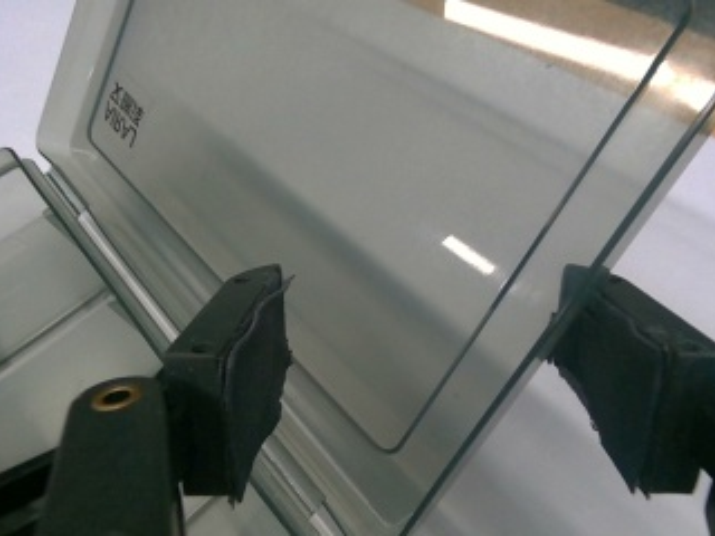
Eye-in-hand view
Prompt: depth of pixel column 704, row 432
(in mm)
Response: 65 millimeters

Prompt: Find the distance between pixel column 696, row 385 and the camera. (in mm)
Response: 65 millimeters

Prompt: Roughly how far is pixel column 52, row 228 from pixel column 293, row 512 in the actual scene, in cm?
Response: 13.0 centimeters

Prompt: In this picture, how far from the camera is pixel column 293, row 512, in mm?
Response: 93 millimeters

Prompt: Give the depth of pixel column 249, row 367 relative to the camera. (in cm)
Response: 7.8 centimeters

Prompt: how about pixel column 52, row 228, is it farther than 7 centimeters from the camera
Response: Yes

